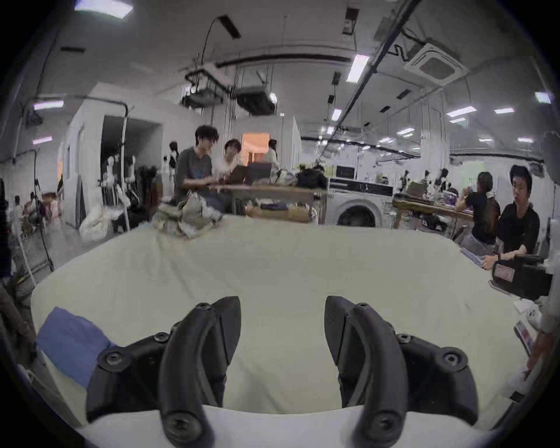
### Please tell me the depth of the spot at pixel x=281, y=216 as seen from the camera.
165.9 cm

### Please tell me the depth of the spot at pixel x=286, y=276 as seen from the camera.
44.5 cm

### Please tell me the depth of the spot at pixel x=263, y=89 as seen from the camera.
384.6 cm

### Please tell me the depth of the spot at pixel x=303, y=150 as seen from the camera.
711.6 cm

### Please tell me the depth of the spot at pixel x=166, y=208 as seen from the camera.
71.6 cm

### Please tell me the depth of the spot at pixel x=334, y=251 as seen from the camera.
61.4 cm

